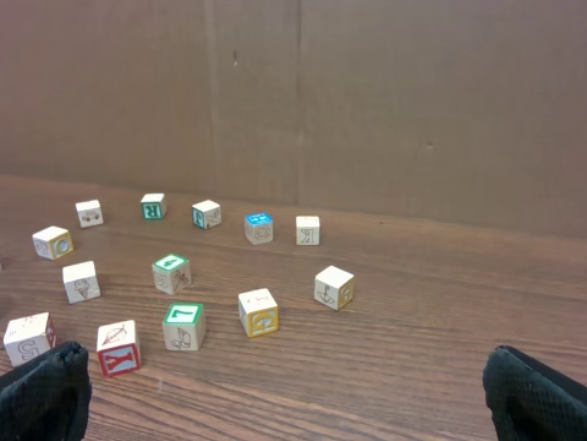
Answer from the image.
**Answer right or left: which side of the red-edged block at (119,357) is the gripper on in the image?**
Right

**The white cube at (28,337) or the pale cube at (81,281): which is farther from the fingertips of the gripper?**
The pale cube

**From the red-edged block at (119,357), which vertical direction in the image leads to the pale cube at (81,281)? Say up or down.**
Up

